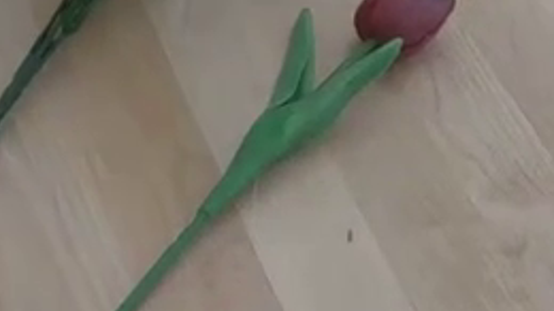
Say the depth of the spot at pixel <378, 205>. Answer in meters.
0.279 m.
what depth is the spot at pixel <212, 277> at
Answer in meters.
0.254 m.
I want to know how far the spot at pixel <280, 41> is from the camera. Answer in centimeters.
31.8 cm.
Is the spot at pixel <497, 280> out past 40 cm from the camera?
No.
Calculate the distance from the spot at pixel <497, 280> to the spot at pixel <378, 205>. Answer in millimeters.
56 mm.
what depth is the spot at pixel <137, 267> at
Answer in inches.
10.0 in.
